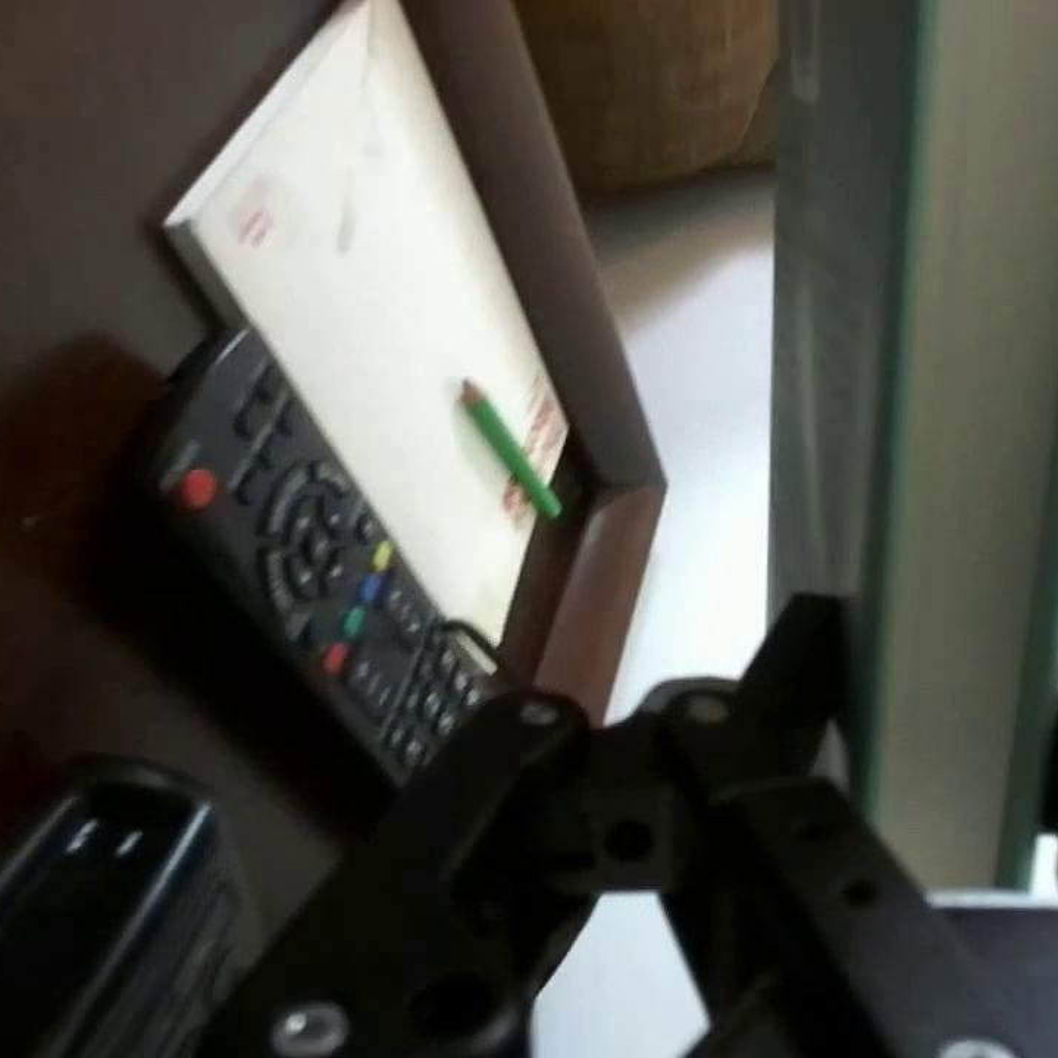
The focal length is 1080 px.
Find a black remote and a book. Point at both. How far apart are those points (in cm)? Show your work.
Black remote: pixel (263, 504), depth ≈ 24.5 cm
Book: pixel (328, 225), depth ≈ 29.4 cm
Offset in the image plane ≈ 7.8 cm
Depth offset = 29.4 - 24.5 = 4.9 cm
Distance = sqrt(offset in the image plane^2 + depth offset^2) = sqrt(7.8^2 + 4.9^2) = 9.2 cm
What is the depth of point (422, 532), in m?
0.342
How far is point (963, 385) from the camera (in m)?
0.111
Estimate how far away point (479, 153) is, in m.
0.362
